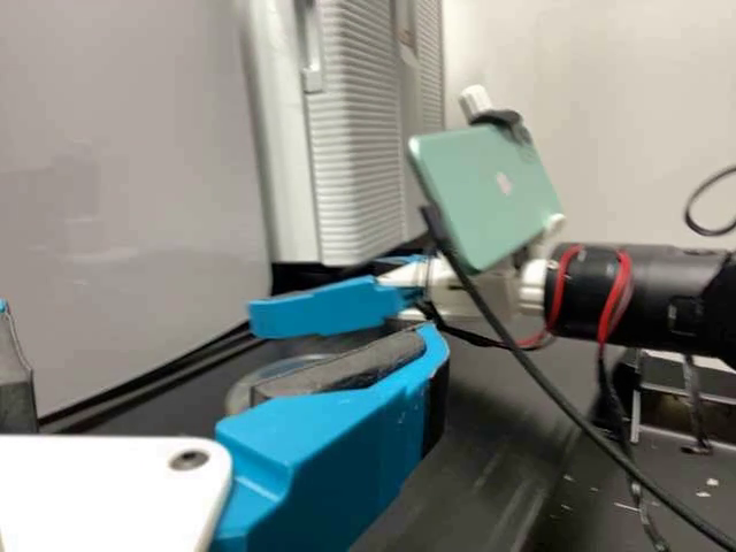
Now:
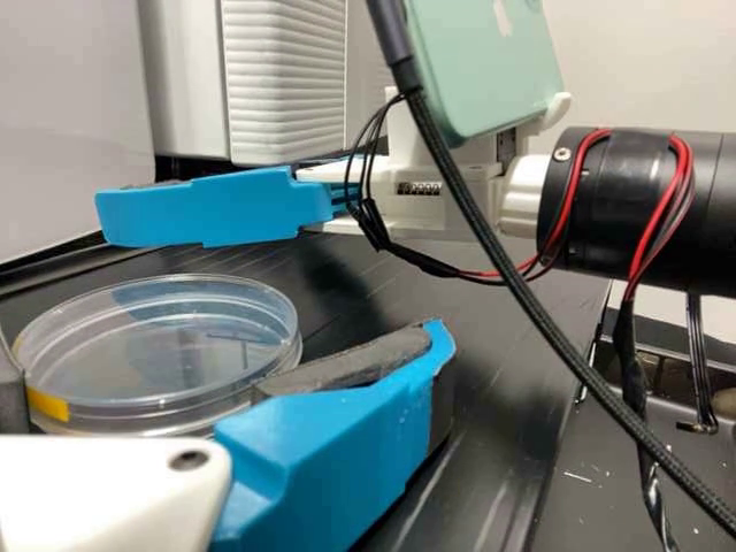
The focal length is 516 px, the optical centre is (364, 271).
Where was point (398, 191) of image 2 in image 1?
[450, 288]
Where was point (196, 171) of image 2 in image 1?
[295, 273]
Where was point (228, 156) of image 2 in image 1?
[320, 260]
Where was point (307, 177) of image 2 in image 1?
[386, 283]
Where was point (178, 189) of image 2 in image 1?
[304, 298]
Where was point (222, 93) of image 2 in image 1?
[315, 217]
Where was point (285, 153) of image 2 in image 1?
[363, 254]
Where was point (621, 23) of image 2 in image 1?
[632, 117]
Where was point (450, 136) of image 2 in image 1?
[469, 269]
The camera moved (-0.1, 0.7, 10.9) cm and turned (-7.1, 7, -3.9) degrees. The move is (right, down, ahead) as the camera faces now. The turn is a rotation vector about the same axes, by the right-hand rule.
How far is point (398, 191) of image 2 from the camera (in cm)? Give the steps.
In image 1: (450, 288)
Lens distortion: small
With the camera's turn undone = (450, 288) rotated by (7.1, -7, 3.9) degrees = (387, 228)
Parallax in y = 228 - 191 = 37 px
Pixels from centre = 228 - 271 = -43 px
Depth = (focal length × move down - pixels from centre × move ahead) / parallax = (516 × 0.7 - (-43) × 10.9) / 37 = (361.2 - (-468.7)) / 37 = 829.9 / 37 = 22.4 cm
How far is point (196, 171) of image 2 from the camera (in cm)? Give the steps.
In image 1: (295, 273)
Lens distortion: small
With the camera's turn undone = (295, 273) rotated by (7.1, -7, 3.9) degrees = (231, 201)
Parallax in x = 231 - 196 = 35 px
Pixels from centre = 231 - 364 = -133 px
Depth = (focal length × move right - pixels from centre × move ahead) / parallax = (516 × (-0.1) - (-133) × 10.9) / 35 = (-51.6 - (-1449.7)) / 35 = 1398.1 / 35 = 39.9 cm
